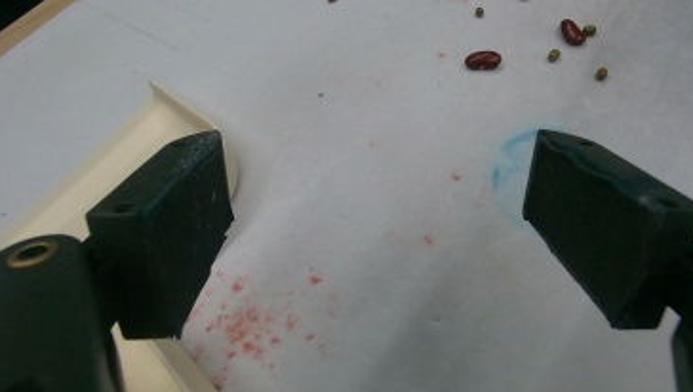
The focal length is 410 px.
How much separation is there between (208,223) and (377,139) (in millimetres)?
107

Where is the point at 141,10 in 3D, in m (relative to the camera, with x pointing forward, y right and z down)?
(0.309, -0.154, -0.140)

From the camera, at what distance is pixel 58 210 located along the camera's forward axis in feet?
0.712

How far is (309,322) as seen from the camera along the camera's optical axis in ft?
0.506

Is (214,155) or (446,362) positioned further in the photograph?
(446,362)

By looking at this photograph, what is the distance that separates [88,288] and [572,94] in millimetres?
183

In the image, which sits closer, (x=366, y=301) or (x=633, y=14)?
(x=366, y=301)

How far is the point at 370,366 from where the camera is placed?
0.141m

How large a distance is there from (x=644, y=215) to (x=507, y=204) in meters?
0.086

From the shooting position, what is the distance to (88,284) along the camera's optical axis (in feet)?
0.212

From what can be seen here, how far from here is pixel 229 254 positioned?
0.584 ft

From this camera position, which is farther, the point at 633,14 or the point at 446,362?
the point at 633,14

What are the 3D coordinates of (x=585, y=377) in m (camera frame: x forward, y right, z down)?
(0.123, 0.072, 0.054)

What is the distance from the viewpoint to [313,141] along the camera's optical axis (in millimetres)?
198

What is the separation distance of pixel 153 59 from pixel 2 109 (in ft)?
0.381

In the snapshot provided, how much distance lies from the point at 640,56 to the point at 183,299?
7.87 inches

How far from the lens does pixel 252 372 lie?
0.151 meters

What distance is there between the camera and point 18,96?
0.955 ft

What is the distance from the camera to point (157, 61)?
0.269m

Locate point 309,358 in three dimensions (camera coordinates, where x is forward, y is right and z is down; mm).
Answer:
(148, -13, 57)

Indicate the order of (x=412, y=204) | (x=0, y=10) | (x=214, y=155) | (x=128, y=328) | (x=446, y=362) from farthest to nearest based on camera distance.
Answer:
(x=0, y=10), (x=412, y=204), (x=446, y=362), (x=214, y=155), (x=128, y=328)

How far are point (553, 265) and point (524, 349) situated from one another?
0.030m

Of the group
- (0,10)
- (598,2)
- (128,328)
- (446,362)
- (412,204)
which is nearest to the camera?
(128,328)
